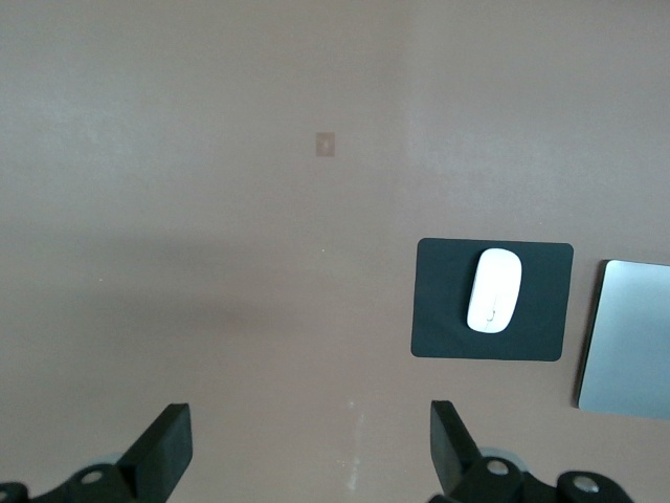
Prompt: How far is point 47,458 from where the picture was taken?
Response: 57.7cm

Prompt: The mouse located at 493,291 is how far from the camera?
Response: 52.6cm

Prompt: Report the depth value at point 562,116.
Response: 50.7cm

